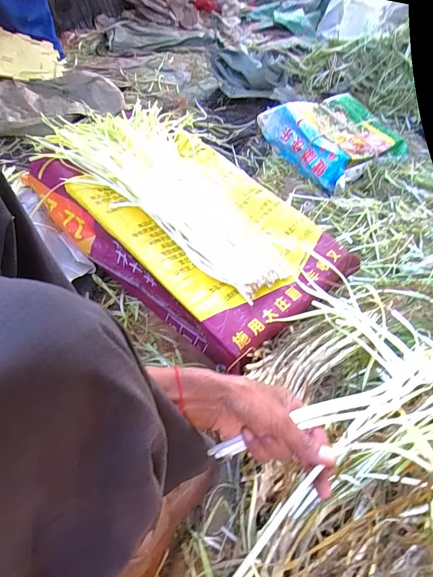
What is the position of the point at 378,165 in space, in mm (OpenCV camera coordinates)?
(510, -386, 1076)

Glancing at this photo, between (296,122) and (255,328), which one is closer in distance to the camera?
(255,328)

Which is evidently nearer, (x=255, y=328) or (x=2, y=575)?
(x=2, y=575)

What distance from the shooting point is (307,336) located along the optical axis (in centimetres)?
60.1

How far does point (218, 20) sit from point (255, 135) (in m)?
1.04

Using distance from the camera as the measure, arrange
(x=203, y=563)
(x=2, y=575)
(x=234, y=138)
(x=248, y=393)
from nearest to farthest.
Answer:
(x=2, y=575) → (x=248, y=393) → (x=203, y=563) → (x=234, y=138)

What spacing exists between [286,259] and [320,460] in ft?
1.37

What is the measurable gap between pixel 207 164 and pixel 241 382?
1.974ft

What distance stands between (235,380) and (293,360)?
0.26 m

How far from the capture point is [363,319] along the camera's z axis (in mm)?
557

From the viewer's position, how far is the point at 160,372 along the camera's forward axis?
1.102ft

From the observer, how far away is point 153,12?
1.74 meters

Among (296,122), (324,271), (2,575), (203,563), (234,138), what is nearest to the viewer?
(2,575)

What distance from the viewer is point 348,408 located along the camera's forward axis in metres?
0.36

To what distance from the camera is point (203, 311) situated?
1.876 ft

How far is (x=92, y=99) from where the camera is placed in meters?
1.17

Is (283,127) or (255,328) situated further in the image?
(283,127)

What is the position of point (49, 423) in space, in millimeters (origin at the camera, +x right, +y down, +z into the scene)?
(-74, 60, 153)

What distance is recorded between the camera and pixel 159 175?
2.387 ft

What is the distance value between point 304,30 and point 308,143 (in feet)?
3.41

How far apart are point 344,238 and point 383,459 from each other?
56.8cm

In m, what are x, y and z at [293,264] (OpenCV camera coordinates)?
(0.149, -0.047, 0.667)

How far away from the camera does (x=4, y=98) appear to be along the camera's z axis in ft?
3.84
